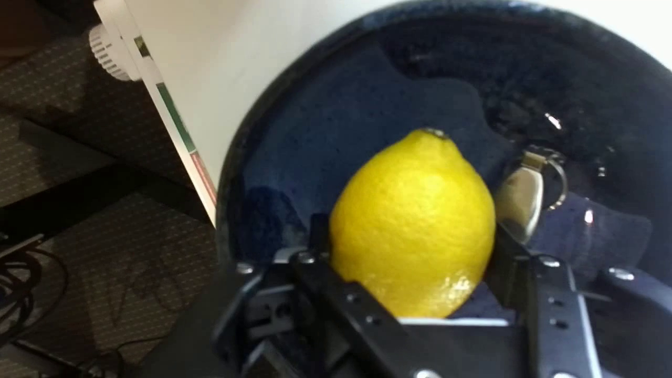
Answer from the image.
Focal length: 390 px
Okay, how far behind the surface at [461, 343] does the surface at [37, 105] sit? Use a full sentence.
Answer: The surface at [37, 105] is more remote from the camera than the surface at [461, 343] by 0.907 m.
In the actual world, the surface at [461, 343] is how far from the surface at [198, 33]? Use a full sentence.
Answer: The distance separating the surface at [461, 343] and the surface at [198, 33] is roughly 0.177 m.
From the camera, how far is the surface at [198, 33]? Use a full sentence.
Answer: The estimated depth of the surface at [198, 33] from the camera is 0.187 m.
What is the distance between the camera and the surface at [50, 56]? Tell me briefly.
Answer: The depth at the surface at [50, 56] is 0.954 m.
